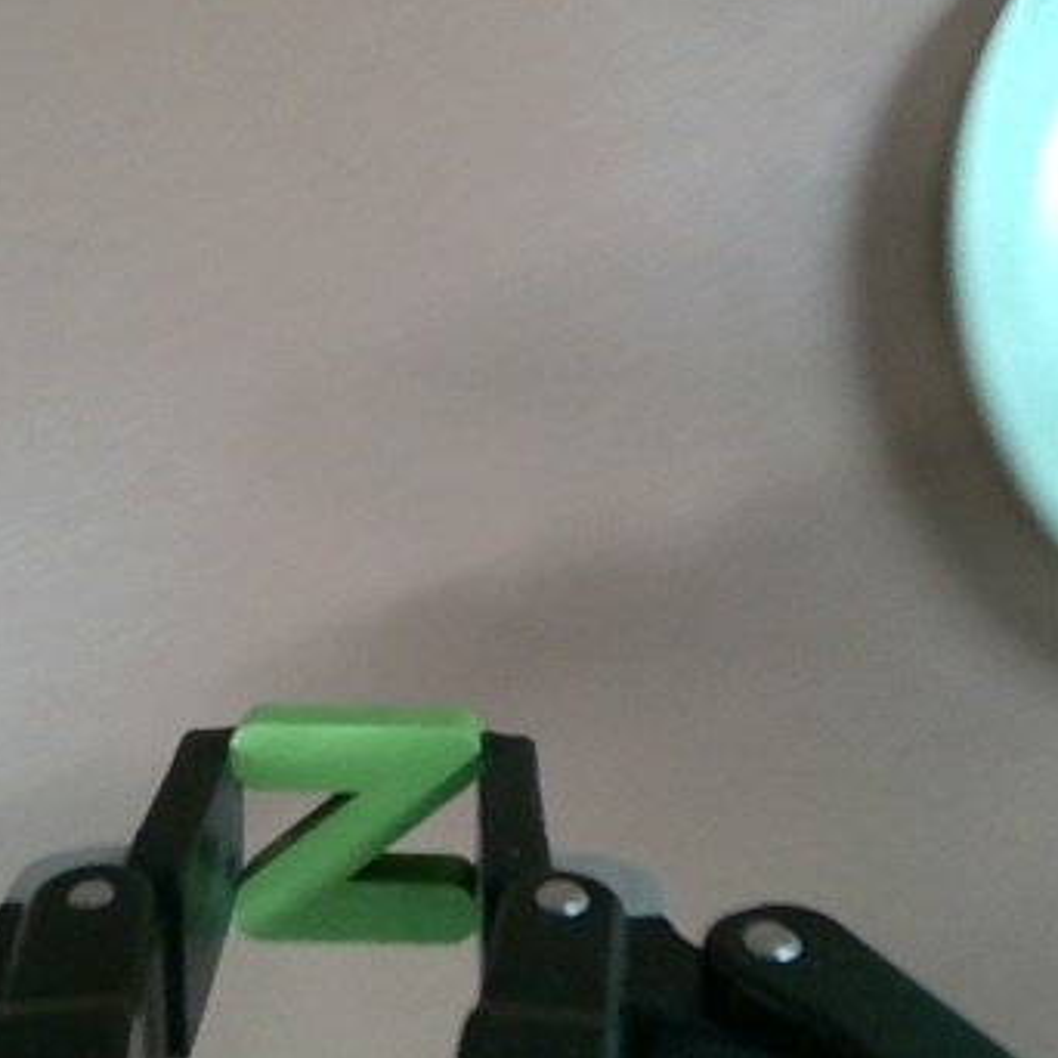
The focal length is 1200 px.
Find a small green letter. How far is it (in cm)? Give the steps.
Location: (391, 765)
Endpoints: (352, 938), (358, 709)
Span in pixels = √((358 - 352)² + (938 - 709)²) = 229 px
Actual span ≈ 2.9 cm
Distance = focal length · actual span / span in pixels = 1200 · 2.9 / 229 = 15.2 cm
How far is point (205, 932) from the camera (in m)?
0.136
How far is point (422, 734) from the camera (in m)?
0.148
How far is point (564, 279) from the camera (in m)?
0.264
